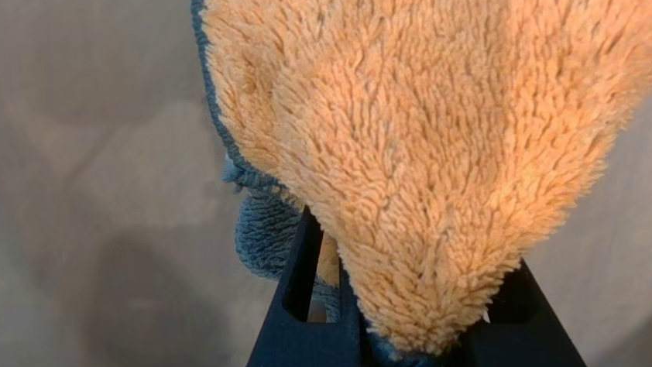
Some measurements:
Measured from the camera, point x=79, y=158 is 36.5 cm away.
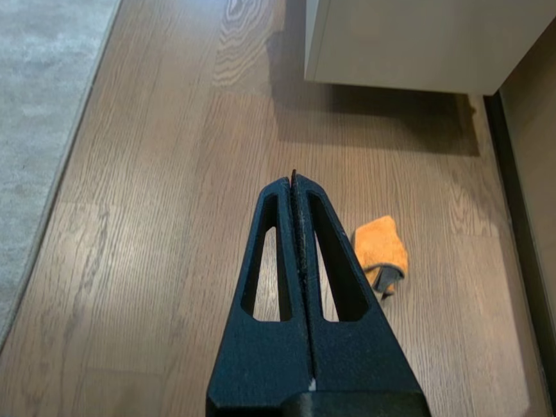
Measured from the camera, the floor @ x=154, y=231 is 75.7 cm away.
